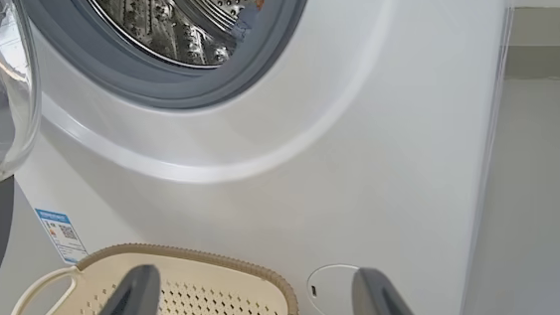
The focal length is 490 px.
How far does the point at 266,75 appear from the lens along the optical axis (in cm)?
43.7

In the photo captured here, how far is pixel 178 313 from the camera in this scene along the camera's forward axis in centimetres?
58.3

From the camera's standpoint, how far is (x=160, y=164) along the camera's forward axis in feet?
1.753

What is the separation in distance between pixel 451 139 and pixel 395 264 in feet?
0.481

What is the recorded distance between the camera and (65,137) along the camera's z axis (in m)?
0.549

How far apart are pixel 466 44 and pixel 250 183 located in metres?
0.233

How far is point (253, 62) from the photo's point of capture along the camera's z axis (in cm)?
42.8

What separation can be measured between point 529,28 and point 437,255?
78.9 centimetres

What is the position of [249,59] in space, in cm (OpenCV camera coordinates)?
(-2.7, -8.4, 42.8)

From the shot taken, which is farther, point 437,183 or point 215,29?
point 215,29

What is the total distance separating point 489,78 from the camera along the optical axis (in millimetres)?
344

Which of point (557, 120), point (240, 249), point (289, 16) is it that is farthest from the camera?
point (557, 120)

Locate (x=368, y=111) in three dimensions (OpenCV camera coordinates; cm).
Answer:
(6.8, -3.5, 39.3)

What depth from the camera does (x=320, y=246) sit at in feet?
1.623

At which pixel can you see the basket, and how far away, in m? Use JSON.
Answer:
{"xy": [202, 252], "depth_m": 0.535}

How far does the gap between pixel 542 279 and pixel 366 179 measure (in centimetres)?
32.6

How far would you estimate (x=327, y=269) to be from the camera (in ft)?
1.667

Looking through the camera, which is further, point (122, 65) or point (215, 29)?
point (215, 29)
